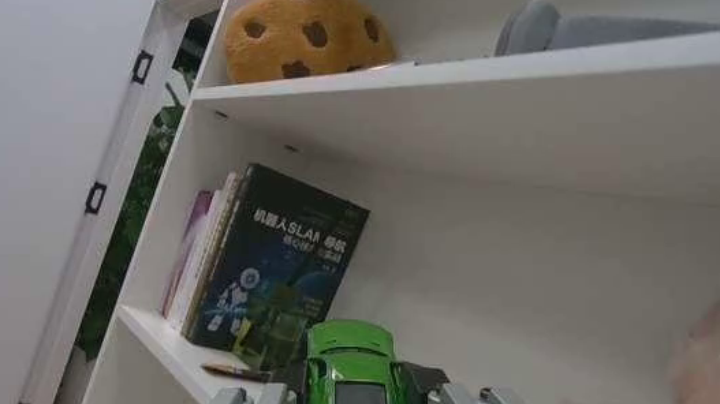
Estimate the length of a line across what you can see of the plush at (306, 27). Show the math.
True span ≈ 23.6 cm
Edges: (225, 37), (378, 20)
Span in pixels = √((378 − 225)² + (37 − 20)²) = 154 px
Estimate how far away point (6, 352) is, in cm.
208.4
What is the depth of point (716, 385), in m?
0.342
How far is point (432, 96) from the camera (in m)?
0.433
